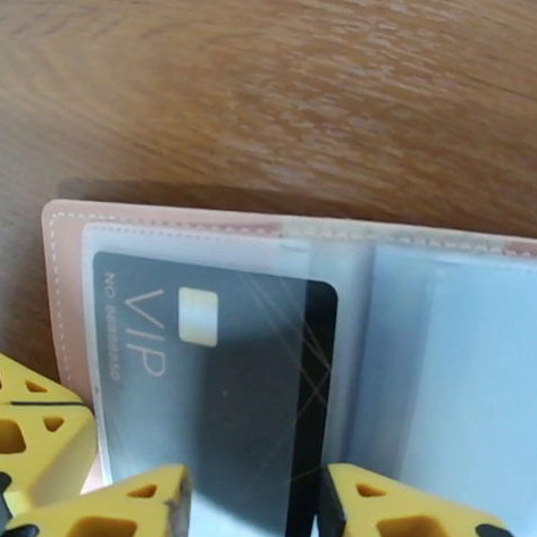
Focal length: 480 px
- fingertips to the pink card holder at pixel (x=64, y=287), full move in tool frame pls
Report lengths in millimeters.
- Left: 54 mm, up: 21 mm, forward: 36 mm.
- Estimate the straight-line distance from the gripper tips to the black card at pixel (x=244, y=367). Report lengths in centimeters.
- ~2.4 cm.
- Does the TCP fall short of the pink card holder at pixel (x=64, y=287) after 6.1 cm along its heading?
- No.
